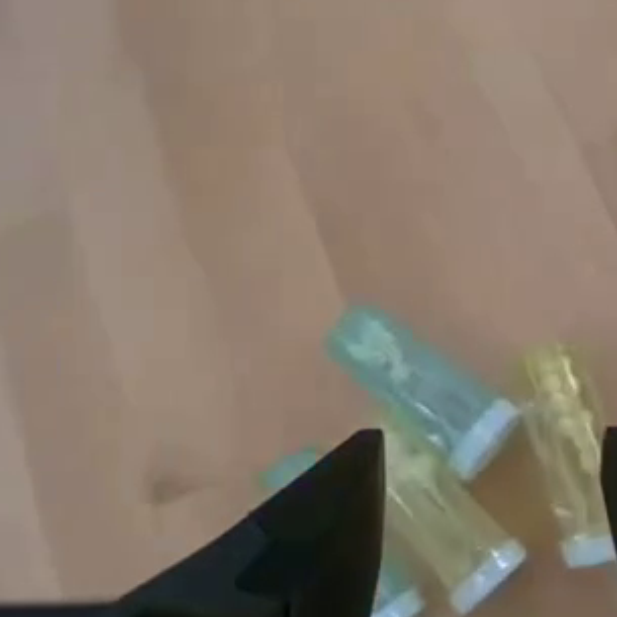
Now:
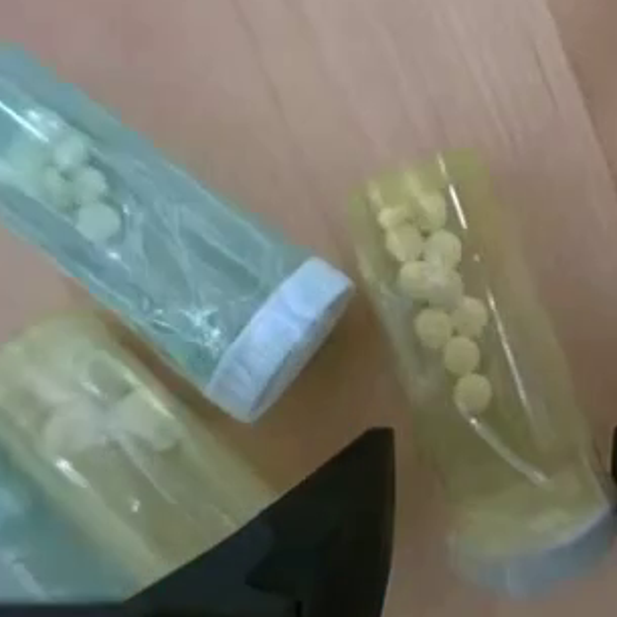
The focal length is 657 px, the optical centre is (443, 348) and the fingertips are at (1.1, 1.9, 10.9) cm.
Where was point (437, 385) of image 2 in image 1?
[571, 459]
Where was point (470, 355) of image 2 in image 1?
[586, 440]
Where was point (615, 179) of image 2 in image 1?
out of view
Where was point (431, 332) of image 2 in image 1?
[566, 429]
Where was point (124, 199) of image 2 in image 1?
[410, 364]
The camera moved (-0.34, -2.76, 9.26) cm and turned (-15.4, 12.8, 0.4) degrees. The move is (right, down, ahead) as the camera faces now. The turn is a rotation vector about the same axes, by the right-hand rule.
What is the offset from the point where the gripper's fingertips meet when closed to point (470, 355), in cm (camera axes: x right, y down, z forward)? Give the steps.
In image 1: (586, 440)
Lens distortion: small
With the camera's turn undone = (586, 440) rotated by (15.4, -12.8, -0.4) degrees = (436, 261)
Shift in y = 261 − 355 = -94 px
Pixels from centre = 261 − 348 = -87 px
Depth = (focal length × move down − pixels from centre × move ahead) ÷ shift = (657 × (-2.76) − (-87) × 9.26) ÷ (-94) = (-1813.32 − (-805.62)) ÷ (-94) = -1007.7 ÷ (-94) = 10.7 cm
Right of the camera = (x − centre x) × depth ÷ focal length = (470 − 443) × 10.7 ÷ 657 = 0.4 cm
Down from the camera = (y − centre y) × depth ÷ focal length = (355 − 348) × 10.7 ÷ 657 = 0.1 cm
Offset = (right, down, depth) − fingertips = (0.4, 0.1, 10.7) − (1.1, 1.9, 10.9) = (-0.7, -1.8, -0.2) cm
Between the fingers? maybe
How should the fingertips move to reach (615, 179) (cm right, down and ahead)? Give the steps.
In image 1: out of view, so can't triangulate
Depth by eye ≈ 10.3 cm
Right of the camera = (x − centre x) × depth ÷ focal length = (615 − 443) × 10.3 ÷ 657 = 2.7 cm
Down from the camera = (y − centre y) × depth ÷ focal length = (179 − 348) × 10.3 ÷ 657 = -2.6 cm
Offset = (right, down, depth) − fingertips = (2.7, -2.6, 10.3) − (1.1, 1.9, 10.9) = (1.6, -4.5, -0.6) cm
Between the fingers? no
